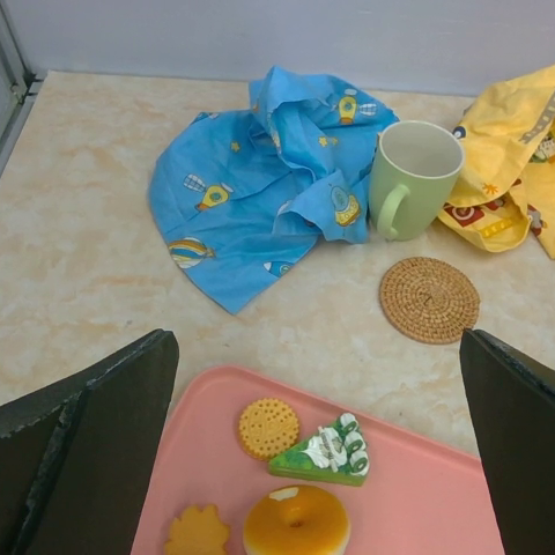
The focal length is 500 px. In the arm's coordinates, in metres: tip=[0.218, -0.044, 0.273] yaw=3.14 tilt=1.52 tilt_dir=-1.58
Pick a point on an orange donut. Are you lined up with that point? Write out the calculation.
Orange donut: pixel (296, 525)
Spot straight below the gripper: (282, 513)
Gap right in the picture: about 0.009 m
Gap up in the picture: about -0.008 m
Picture right, in the arm's axes = (cos(yaw), sin(yaw)) = (cos(3.14), sin(3.14)) = (-1.000, 0.002)
Picture up, in the arm's axes = (-sin(yaw), cos(yaw)) = (-0.002, -1.000)
Move = gap right * picture right + gap up * picture up = 0.009 * (-1.000, 0.002) + (-0.008) * (-0.002, -1.000) = (-0.009, 0.008) m
Goal = tip + move = (0.218, -0.044) + (-0.009, 0.008) = (0.209, -0.036) m
Length of the move = sqrt((-0.009)^2 + 0.008^2) = 0.012 m
Lined up (within 0.02 m)? 0.012 < 0.02, so yes
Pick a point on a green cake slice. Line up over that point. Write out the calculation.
Green cake slice: pixel (327, 459)
Spot straight below the gripper: (282, 513)
Gap right in the picture: about 0.030 m
Gap up in the picture: about 0.035 m
Picture right, in the arm's axes = (cos(yaw), sin(yaw)) = (cos(3.14), sin(3.14)) = (-1.000, 0.002)
Picture up, in the arm's axes = (-sin(yaw), cos(yaw)) = (-0.002, -1.000)
Move = gap right * picture right + gap up * picture up = 0.030 * (-1.000, 0.002) + 0.035 * (-0.002, -1.000) = (-0.030, -0.035) m
Goal = tip + move = (0.218, -0.044) + (-0.030, -0.035) = (0.188, -0.079) m
Length of the move = sqrt((-0.030)^2 + (-0.035)^2) = 0.046 m
Lined up before the move (within 0.02 m)? 0.046 >= 0.02, so no
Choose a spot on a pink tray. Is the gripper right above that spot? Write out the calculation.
Pink tray: pixel (419, 508)
Spot straight below the gripper: (282, 513)
Gap right in the picture: about 0.103 m
Gap up in the picture: about 0.013 m
Picture right, in the arm's axes = (cos(yaw), sin(yaw)) = (cos(3.14), sin(3.14)) = (-1.000, 0.002)
Picture up, in the arm's axes = (-sin(yaw), cos(yaw)) = (-0.002, -1.000)
Move = gap right * picture right + gap up * picture up = 0.103 * (-1.000, 0.002) + 0.013 * (-0.002, -1.000) = (-0.103, -0.013) m
Goal = tip + move = (0.218, -0.044) + (-0.103, -0.013) = (0.115, -0.057) m
Length of the move = sqrt((-0.103)^2 + (-0.013)^2) = 0.104 m
Lined up (within 0.02 m)? 0.104 >= 0.02, so no
